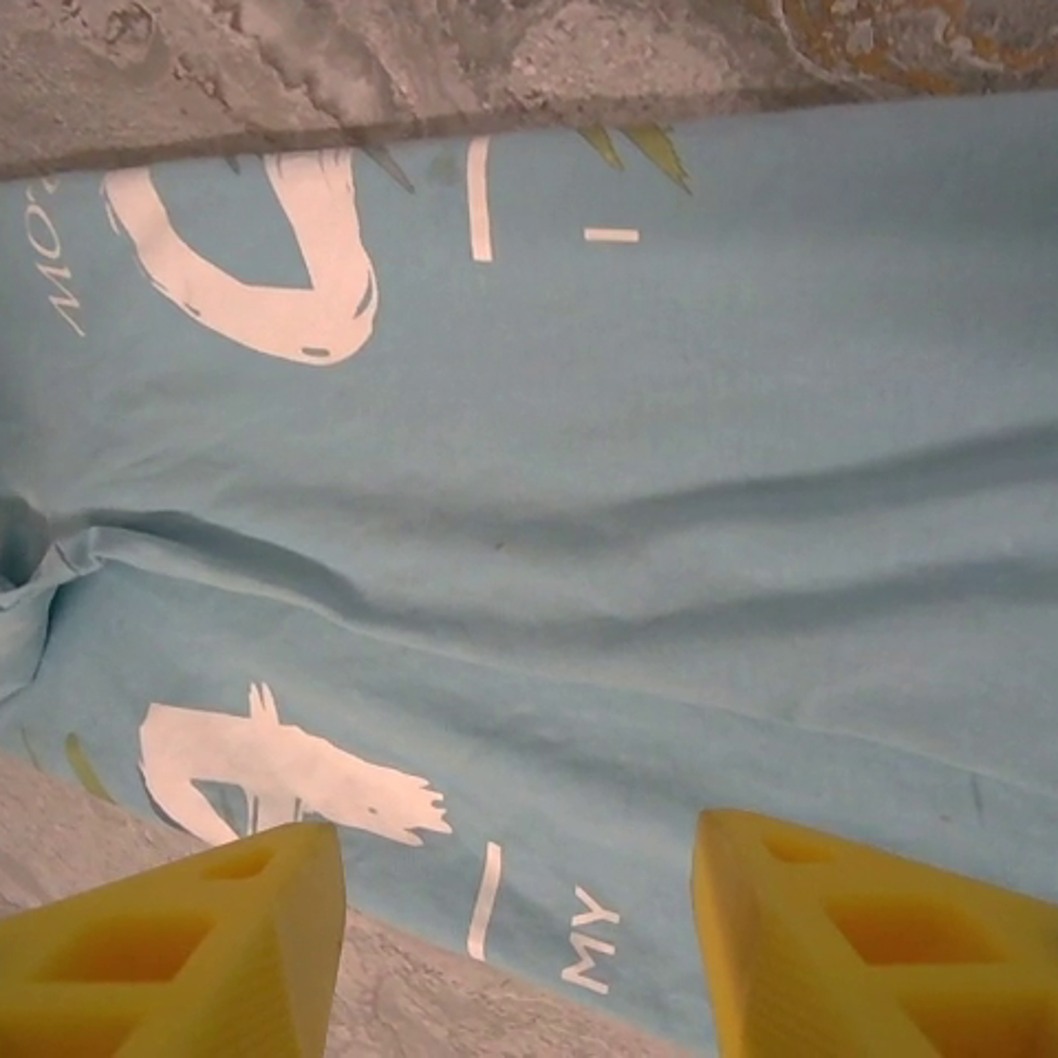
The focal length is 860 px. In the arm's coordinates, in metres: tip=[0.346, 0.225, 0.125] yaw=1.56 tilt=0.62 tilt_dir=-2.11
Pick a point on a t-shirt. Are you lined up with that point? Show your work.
T-shirt: at (682, 486)
Spot straight below the gripper: (776, 629)
Gap right in the image ≈ -0.020 m
Gap up in the image ≈ 0.031 m
Image right, in the arm's axes = (cos(yaw), sin(yaw)) = (cos(1.56), sin(1.56)) = (0.011, 1.000)
Image up, in the arm's axes = (-sin(yaw), cos(yaw)) = (-1.000, 0.011)
Move = gap right × image right + gap up × image up = -0.020 × (0.011, 1.000) + 0.031 × (-1.000, 0.011) = (-0.031, -0.020) m
New position = tip + move = (0.346, 0.225) + (-0.031, -0.020) = (0.315, 0.205) m
Length of the move = √((-0.031)² + (-0.020)²) = 0.037 m
Lined up (within 0.02 m)? 0.037 ≥ 0.02, so no
